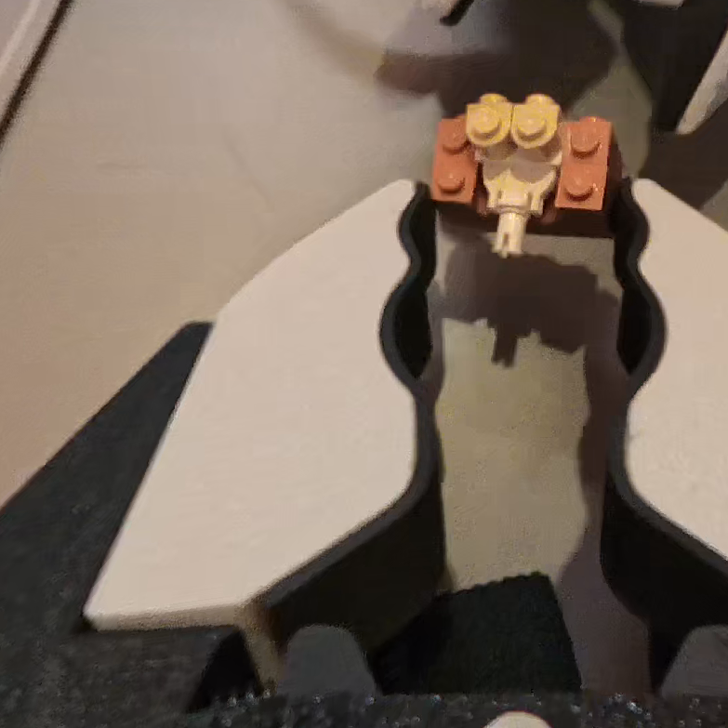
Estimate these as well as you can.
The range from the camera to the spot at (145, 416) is 0.088 m.
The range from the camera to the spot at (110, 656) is 0.068 m.
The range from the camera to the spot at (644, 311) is 0.092 m.
